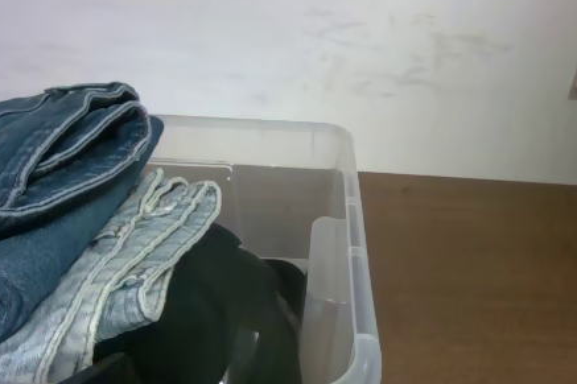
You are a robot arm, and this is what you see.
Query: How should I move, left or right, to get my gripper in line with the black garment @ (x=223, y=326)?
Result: left
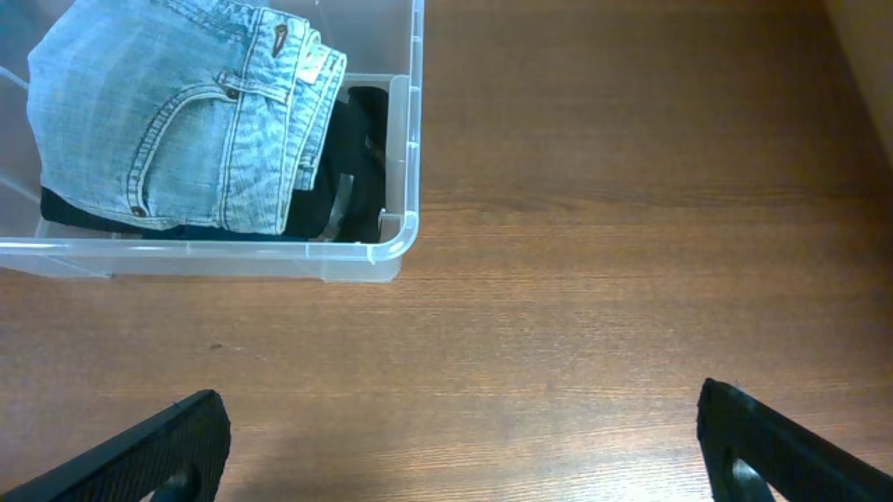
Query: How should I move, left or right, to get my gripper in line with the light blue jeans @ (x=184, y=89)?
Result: left
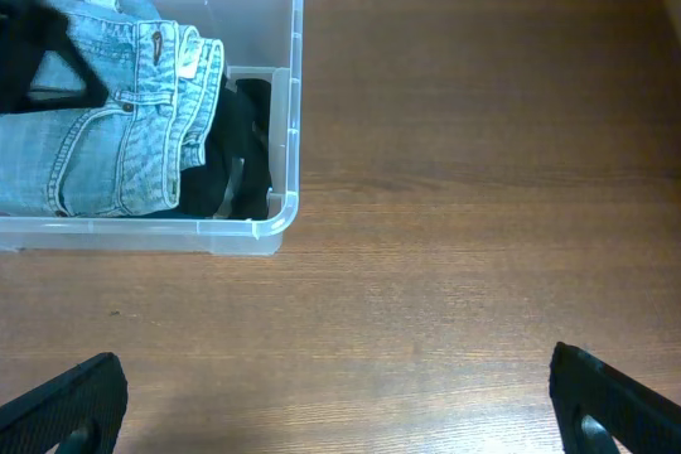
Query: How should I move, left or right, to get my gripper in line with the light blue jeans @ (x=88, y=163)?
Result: left
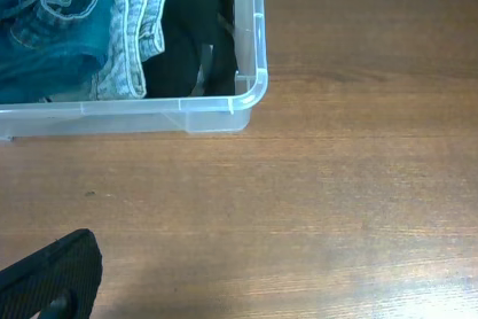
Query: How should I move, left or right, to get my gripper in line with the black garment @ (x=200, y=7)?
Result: left
